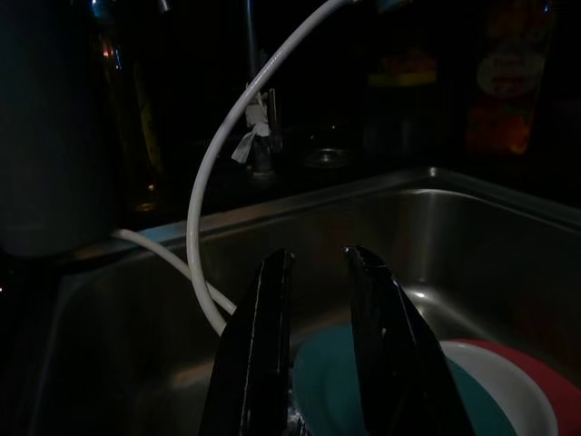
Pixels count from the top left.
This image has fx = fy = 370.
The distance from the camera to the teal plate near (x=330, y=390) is 0.370 m.
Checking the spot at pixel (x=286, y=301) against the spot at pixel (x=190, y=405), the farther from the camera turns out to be the spot at pixel (x=190, y=405).
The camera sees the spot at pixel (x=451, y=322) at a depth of 0.541 m.
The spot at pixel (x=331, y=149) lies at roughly 0.583 m from the camera.
